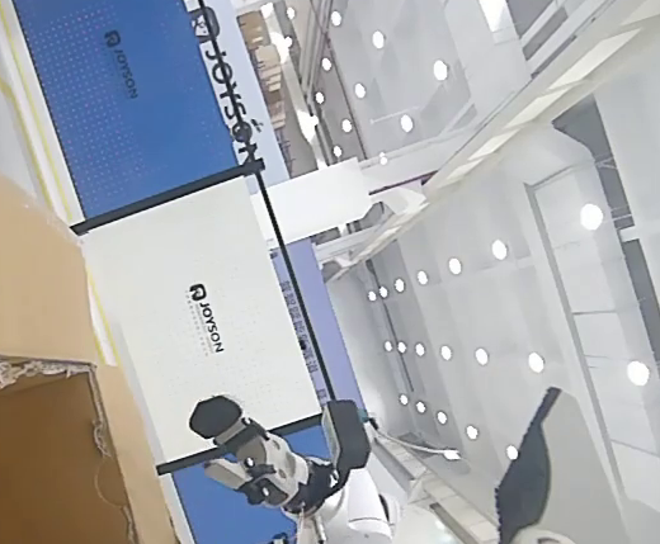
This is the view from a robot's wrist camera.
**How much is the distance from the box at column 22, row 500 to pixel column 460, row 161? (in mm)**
5949mm

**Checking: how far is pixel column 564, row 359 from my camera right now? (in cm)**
618.0cm

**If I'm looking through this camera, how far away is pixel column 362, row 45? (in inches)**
275.2in

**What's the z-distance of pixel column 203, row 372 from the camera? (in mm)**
3189mm

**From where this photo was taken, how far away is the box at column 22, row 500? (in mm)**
516mm

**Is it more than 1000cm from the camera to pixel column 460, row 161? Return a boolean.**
False

